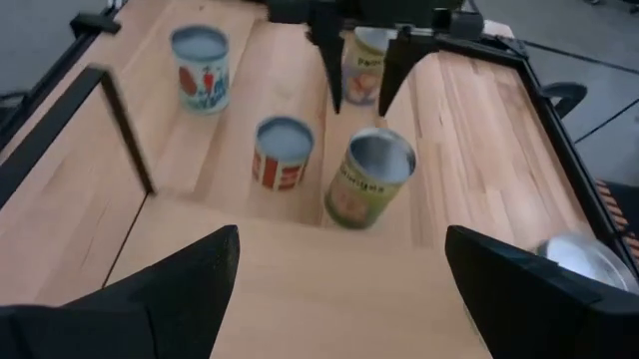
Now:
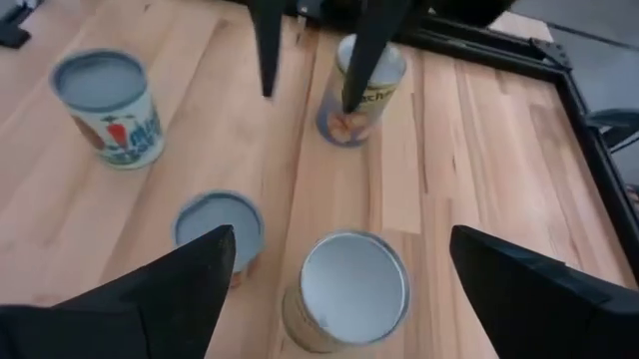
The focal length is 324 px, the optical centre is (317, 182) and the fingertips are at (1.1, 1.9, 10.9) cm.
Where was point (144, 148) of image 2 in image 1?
[219, 97]
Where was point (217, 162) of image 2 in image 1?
[267, 112]
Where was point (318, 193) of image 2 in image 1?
[342, 135]
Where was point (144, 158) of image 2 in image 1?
[217, 106]
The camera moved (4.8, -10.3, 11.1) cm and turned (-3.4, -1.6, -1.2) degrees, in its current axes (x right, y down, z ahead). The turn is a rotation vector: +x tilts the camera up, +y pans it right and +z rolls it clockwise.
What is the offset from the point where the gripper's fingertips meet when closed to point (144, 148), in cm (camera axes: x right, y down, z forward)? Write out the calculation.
In image 1: (219, 97)
Lens distortion: small
Corrected for the turn = (219, 97) rotated by (3.4, 1.6, 1.2) degrees = (229, 75)
Disparity in x = 229 - 144 = 85 px
Pixels from centre = 229 - 317 = -88 px
Depth = (focal length * move right - pixels from centre * move ahead) / disparity = (324 * 4.8 - (-88) * 11.1) / 85 = (1555.2 - (-976.8)) / 85 = 2532 / 85 = 29.8 cm
Right of the camera = (x - centre x) * depth / focal length = (144 - 317) * 29.8 / 324 = -15.9 cm
Down from the camera = (y - centre y) * depth / focal length = (148 - 182) * 29.8 / 324 = -3.1 cm
From the fingertips = (right, down, depth) - fingertips = (-15.9, -3.1, 29.8) - (1.1, 1.9, 10.9) = (-17.0, -5.0, 18.9) cm
Between the fingers? no
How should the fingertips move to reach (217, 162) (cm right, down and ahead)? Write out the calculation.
In image 1: (267, 112)
Lens distortion: small
Corrected for the turn = (267, 112) rotated by (3.4, 1.6, 1.2) degrees = (277, 91)
Disparity in y = 91 - 162 = -71 px
Pixels from centre = 91 - 182 = -91 px
Depth = (focal length * move down - pixels from centre * move ahead) / disparity = (324 * (-10.3) - (-91) * 11.1) / (-71) = (-3337.2 - (-1010.1)) / (-71) = -2327.1 / (-71) = 32.8 cm
Right of the camera = (x - centre x) * depth / focal length = (217 - 317) * 32.8 / 324 = -10.1 cm
Down from the camera = (y - centre y) * depth / focal length = (162 - 182) * 32.8 / 324 = -2.0 cm
From the fingertips = (right, down, depth) - fingertips = (-10.1, -2.0, 32.8) - (1.1, 1.9, 10.9) = (-11.2, -3.9, 21.9) cm
Between the fingers? no
